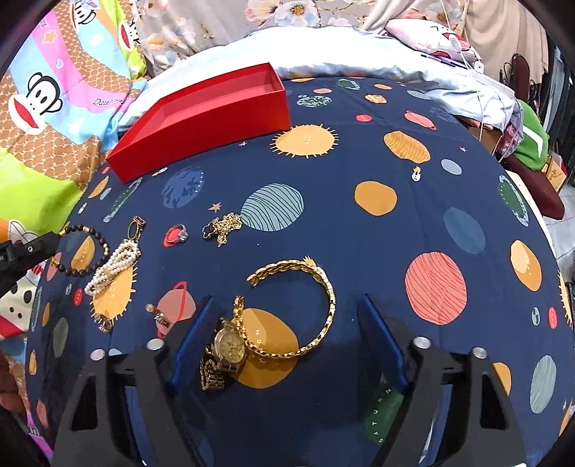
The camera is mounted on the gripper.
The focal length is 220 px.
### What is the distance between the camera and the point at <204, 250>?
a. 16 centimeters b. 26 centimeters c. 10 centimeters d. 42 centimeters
a

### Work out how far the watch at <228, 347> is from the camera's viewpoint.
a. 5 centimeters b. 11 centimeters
b

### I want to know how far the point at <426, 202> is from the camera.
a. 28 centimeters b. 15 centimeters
b

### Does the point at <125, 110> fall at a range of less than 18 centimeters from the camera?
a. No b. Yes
a

